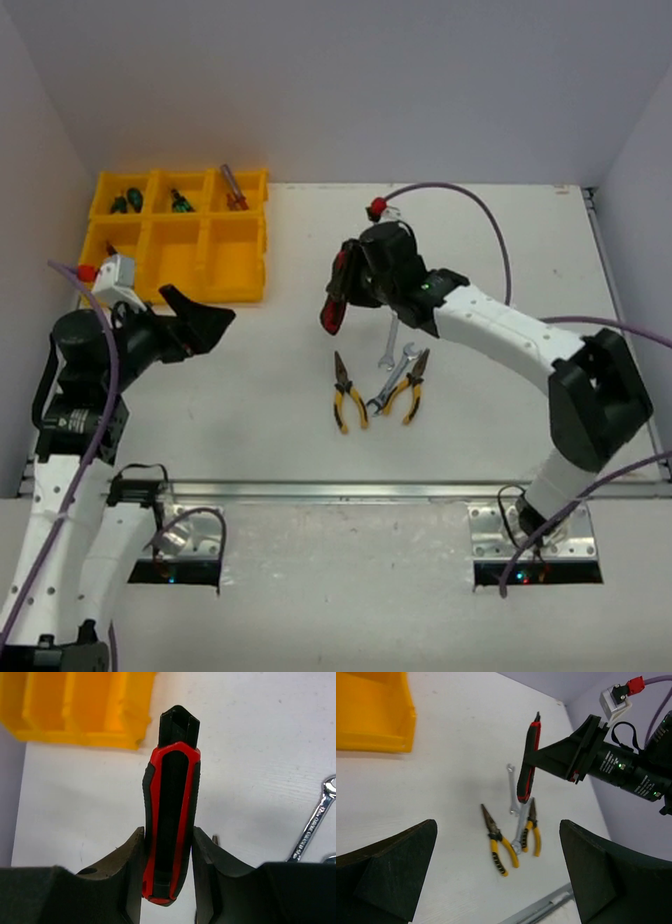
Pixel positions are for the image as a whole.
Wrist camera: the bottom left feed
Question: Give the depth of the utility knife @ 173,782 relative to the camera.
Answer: approx. 123mm

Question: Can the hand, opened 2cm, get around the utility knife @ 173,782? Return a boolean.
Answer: false

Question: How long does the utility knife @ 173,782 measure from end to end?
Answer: approx. 130mm

